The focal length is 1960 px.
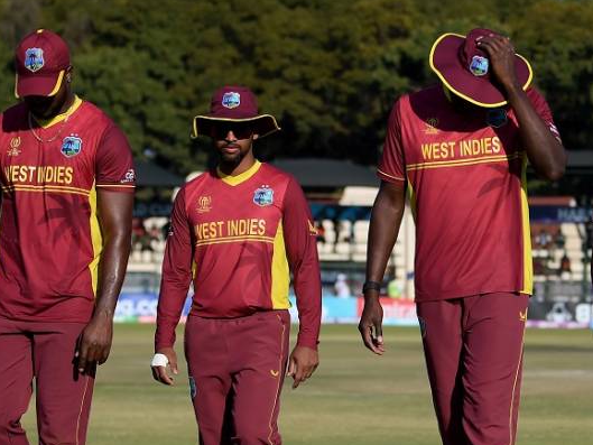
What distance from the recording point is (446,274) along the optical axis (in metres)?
8.75

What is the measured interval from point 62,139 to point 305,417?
11.6 meters

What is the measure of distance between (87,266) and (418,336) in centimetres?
3365

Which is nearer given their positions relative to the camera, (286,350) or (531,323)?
(286,350)

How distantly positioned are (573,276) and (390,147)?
45.3 m

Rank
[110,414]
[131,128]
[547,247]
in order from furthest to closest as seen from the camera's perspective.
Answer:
[131,128]
[547,247]
[110,414]

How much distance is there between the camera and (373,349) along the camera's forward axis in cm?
893

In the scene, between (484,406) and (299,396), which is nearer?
(484,406)

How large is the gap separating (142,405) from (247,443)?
42.0 ft

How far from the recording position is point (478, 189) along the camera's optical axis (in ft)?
28.8

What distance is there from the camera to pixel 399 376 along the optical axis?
27777mm

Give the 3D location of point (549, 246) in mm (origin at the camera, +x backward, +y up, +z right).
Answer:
(-59165, -714, 7677)

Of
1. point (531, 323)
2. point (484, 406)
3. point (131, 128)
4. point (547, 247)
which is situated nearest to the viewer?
point (484, 406)

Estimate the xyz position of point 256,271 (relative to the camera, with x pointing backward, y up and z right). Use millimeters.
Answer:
(-9295, -234, -191)

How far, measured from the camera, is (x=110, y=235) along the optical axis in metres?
8.77

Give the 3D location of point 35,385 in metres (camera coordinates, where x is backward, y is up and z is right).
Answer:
(-8.98, -0.74, -1.19)

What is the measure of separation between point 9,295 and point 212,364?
107 cm

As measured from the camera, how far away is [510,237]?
875 cm

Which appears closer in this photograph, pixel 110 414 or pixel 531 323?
pixel 110 414

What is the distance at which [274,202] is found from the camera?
9.39m

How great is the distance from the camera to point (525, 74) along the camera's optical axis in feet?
28.0

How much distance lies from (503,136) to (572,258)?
175 feet

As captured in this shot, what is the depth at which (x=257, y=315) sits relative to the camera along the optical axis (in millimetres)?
9300
